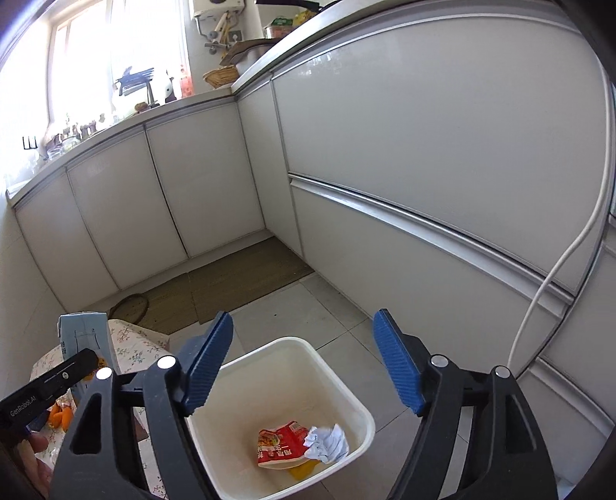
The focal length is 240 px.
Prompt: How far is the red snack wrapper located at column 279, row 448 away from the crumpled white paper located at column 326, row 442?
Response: Somewhere around 10.6 cm.

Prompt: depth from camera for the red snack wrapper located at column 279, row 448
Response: Approximately 36.6 cm.

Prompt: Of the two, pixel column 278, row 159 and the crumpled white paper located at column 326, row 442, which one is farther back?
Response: My answer is pixel column 278, row 159.

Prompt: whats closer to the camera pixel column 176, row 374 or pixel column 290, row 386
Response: I'd say pixel column 176, row 374.

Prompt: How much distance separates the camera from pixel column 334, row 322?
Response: 71.7 cm, roughly.

